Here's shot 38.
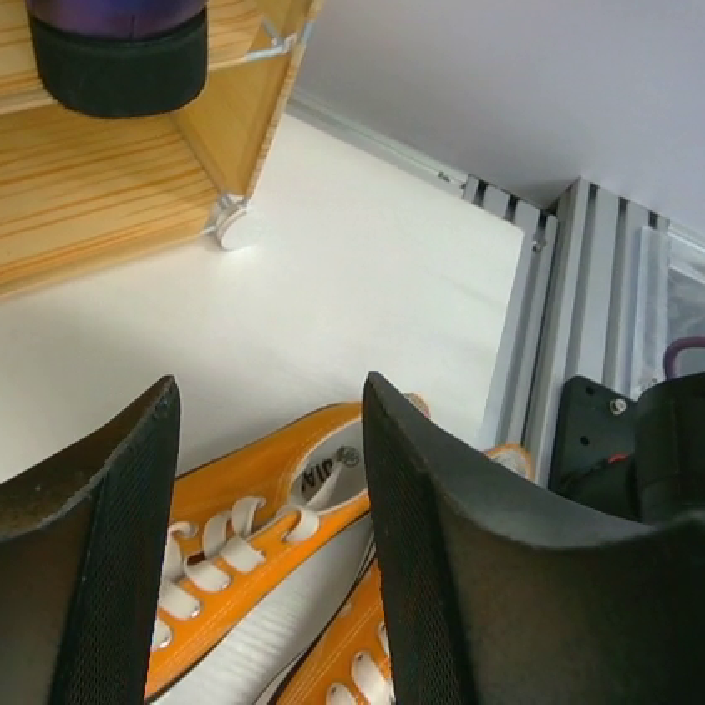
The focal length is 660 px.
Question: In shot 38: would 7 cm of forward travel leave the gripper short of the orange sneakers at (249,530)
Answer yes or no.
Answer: no

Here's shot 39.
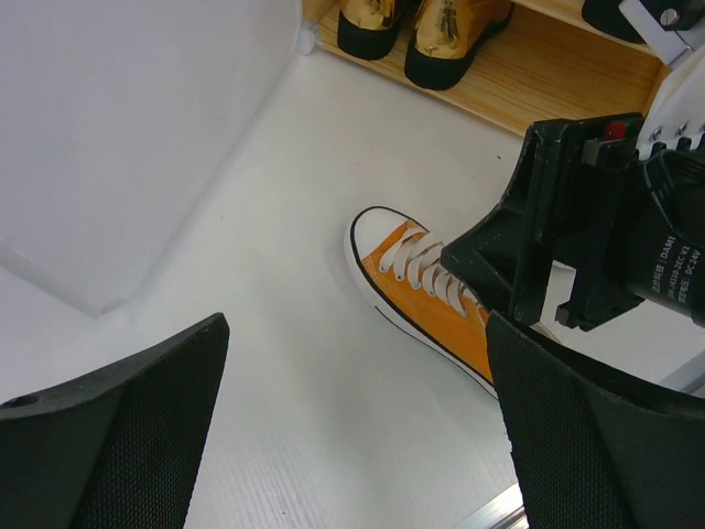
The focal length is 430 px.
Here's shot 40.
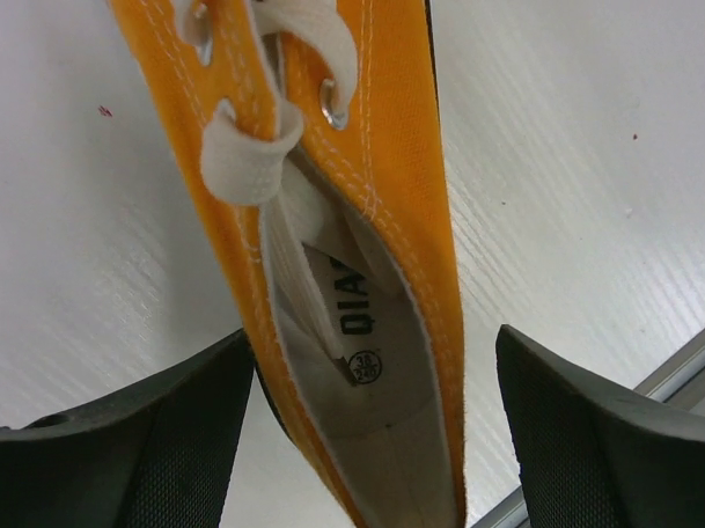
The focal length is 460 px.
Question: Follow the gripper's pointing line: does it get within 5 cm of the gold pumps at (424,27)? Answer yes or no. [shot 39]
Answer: no

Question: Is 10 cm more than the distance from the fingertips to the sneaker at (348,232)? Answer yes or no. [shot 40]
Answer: yes

